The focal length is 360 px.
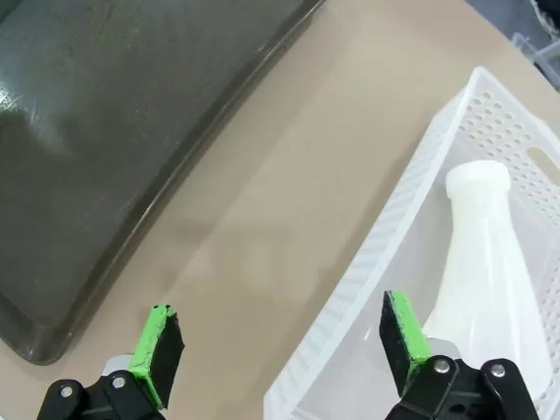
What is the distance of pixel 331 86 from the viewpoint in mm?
273

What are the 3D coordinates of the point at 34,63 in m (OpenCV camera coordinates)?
(-0.207, -0.127, 0.234)

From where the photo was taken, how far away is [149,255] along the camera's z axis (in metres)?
0.237

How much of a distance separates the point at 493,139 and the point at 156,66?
0.275 metres

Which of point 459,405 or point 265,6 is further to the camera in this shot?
point 265,6

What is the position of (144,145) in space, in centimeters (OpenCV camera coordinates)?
(-9.7, -4.7, 24.1)

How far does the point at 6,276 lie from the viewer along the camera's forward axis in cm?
21.2

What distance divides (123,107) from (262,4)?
0.145 m

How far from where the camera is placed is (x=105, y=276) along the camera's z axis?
0.730 ft

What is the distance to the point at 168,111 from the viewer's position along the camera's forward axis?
0.809 feet

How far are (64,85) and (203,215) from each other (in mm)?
157

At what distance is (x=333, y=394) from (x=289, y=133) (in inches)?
7.87

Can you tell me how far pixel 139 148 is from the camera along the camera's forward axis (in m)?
0.240

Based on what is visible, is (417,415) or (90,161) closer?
(417,415)

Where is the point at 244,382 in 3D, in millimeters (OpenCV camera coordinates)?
(-26, 124, 236)

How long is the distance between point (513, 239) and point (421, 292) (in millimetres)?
84

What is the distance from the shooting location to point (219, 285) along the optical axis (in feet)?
0.794

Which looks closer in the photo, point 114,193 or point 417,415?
point 417,415

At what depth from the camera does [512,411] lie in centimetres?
6.5

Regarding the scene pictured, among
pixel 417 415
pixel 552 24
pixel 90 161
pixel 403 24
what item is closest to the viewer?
pixel 417 415

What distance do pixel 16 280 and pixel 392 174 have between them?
0.304 metres

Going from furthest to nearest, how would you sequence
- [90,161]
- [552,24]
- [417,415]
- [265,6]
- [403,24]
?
[552,24] → [403,24] → [265,6] → [90,161] → [417,415]

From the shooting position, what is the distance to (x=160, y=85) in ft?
0.815
